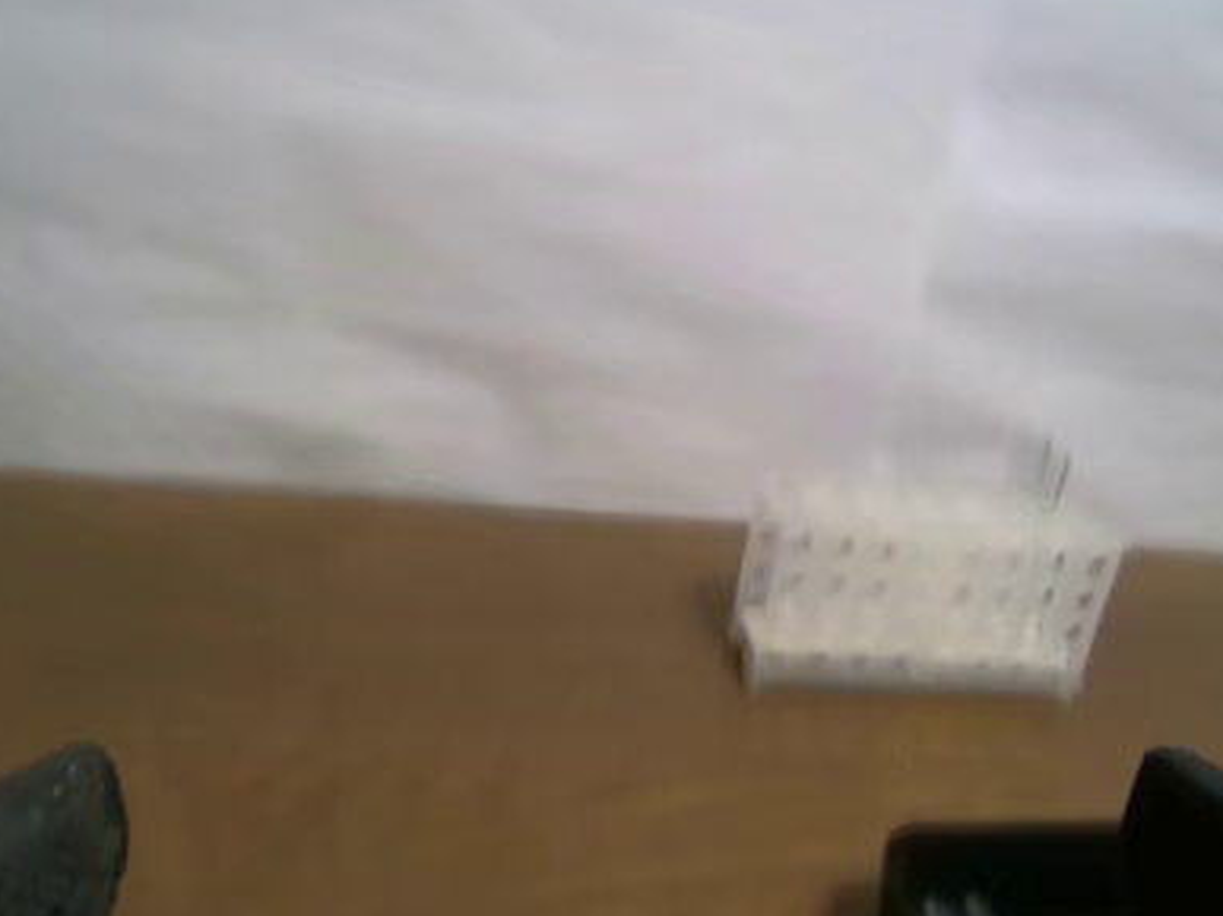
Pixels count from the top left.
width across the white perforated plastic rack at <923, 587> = 10.0 centimetres
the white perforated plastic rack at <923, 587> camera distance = 51.0 centimetres
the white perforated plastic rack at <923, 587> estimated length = 18.7 centimetres
